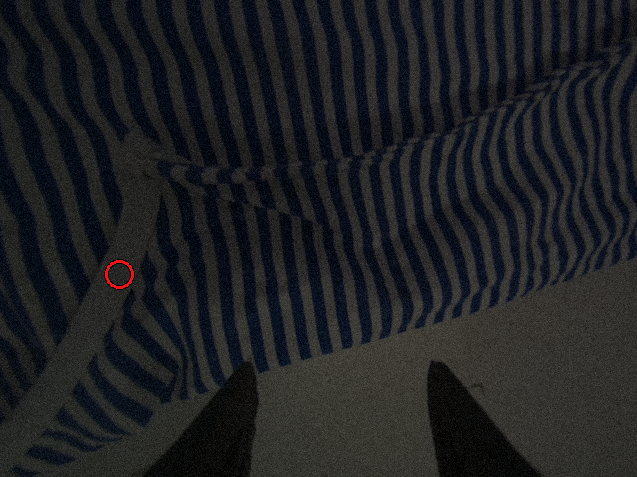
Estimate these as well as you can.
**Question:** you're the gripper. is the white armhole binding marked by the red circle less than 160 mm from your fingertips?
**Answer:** yes

